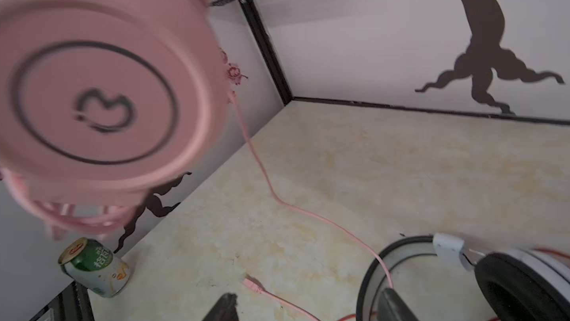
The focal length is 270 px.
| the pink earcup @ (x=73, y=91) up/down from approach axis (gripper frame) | Up: 6.1 centimetres |
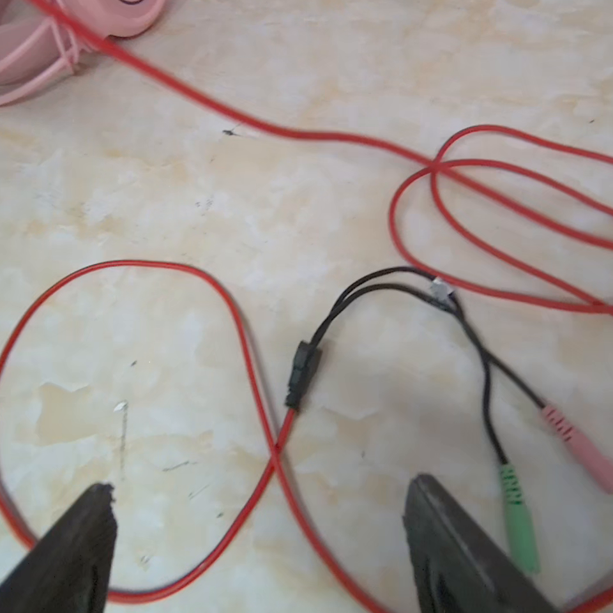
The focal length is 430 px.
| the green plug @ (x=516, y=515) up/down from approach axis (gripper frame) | Down: 7.5 centimetres |
